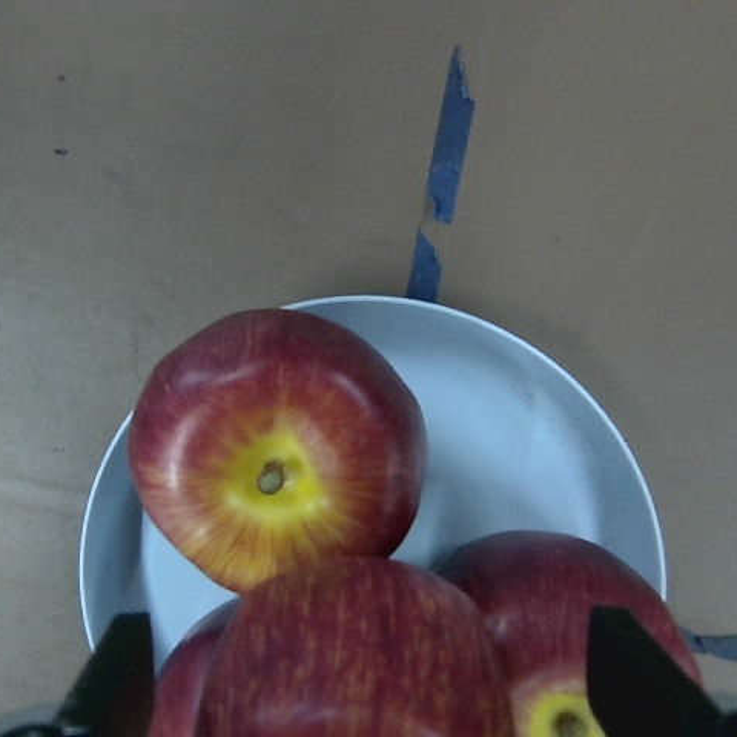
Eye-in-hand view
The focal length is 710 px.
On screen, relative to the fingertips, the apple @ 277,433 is higher.
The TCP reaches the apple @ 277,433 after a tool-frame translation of 2.1 cm to the left, 4.2 cm up and 1.4 cm forward.
